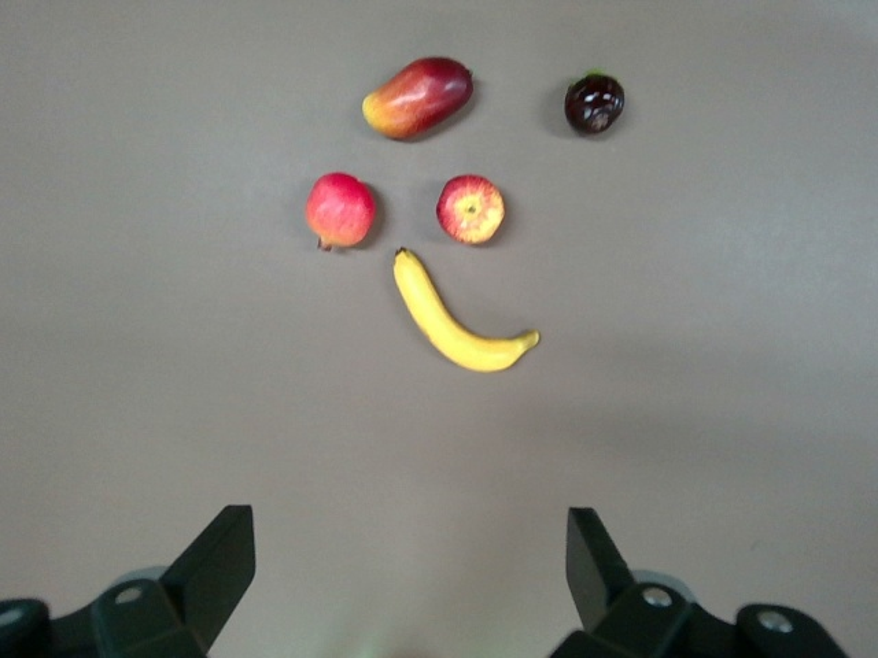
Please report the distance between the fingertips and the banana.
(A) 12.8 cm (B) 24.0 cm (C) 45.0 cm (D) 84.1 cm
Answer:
(C) 45.0 cm
